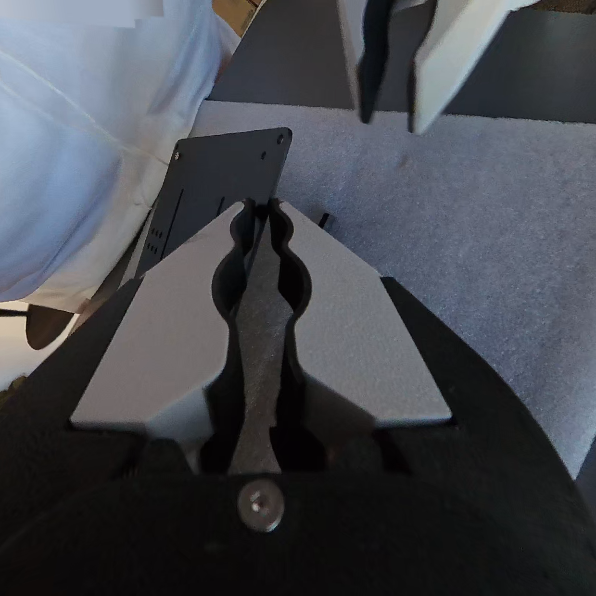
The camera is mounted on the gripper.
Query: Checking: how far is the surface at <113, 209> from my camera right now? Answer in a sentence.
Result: The z-distance from the camera to the surface at <113, 209> is 27.5cm.
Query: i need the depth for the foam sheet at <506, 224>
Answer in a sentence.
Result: The foam sheet at <506, 224> has a depth from the camera of 13.5cm.
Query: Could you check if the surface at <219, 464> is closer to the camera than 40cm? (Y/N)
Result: Y
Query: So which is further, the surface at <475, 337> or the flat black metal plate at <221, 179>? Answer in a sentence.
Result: Looking at the surface at <475, 337> and the flat black metal plate at <221, 179>, the one further back is the flat black metal plate at <221, 179>.
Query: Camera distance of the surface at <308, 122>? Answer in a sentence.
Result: From the viewpoint of this photo, the surface at <308, 122> is 20.2cm away.
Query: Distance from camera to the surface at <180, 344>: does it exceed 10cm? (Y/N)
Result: N
